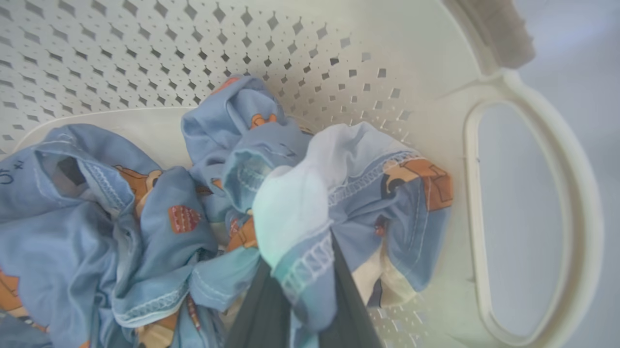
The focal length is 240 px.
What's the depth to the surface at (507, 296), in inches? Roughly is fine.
Approximately 8 inches
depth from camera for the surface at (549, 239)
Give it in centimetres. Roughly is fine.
Approximately 21 centimetres
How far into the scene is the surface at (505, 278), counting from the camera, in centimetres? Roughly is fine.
Approximately 21 centimetres
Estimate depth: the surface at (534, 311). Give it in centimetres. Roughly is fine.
Approximately 21 centimetres
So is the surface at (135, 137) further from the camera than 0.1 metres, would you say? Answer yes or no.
Yes
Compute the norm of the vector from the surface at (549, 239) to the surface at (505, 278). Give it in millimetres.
Approximately 55 millimetres
